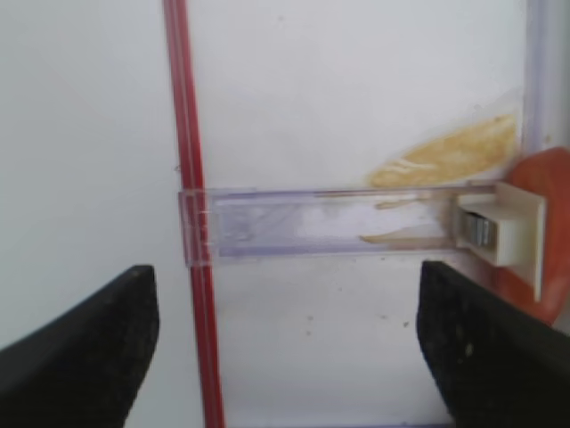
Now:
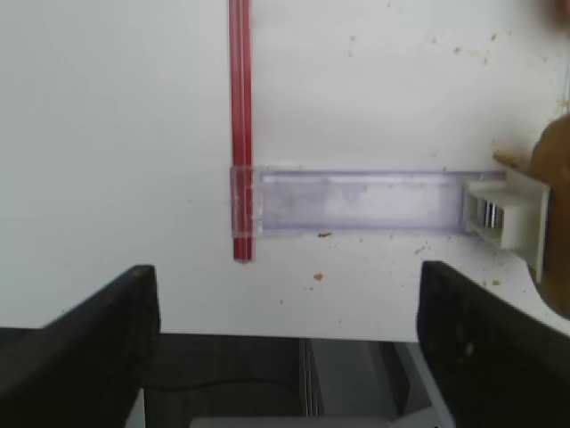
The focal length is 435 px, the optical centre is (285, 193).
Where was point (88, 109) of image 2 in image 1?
hidden
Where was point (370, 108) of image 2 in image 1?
[328, 378]
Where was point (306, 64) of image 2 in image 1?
[266, 345]
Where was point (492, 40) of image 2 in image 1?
hidden
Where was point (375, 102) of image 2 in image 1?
[332, 374]
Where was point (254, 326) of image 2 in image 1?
out of view
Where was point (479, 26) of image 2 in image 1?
hidden
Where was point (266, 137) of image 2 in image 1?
[233, 407]
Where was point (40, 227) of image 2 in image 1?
out of view
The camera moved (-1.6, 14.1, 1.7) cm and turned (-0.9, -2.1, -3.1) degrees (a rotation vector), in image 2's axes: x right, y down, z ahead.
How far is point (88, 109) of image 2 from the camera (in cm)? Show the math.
In image 1: hidden, so can't triangulate
Depth ≈ 22.7 cm
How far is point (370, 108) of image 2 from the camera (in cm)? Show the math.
In image 1: (328, 378)
Lens distortion: small
Corrected for the turn = (328, 378) rotated by (0.9, 2.1, 3.1) degrees = (334, 373)
Disparity in y = 373 − 108 = 265 px
Pixels from centre = 373 − 193 = 180 px
Depth = (focal length × move down − pixels from centre × move ahead) ÷ disparity = (435 × 14.1 − 180 × 1.7) ÷ 265 = (6133.5 − 306) ÷ 265 = 5827.5 ÷ 265 = 22.0 cm
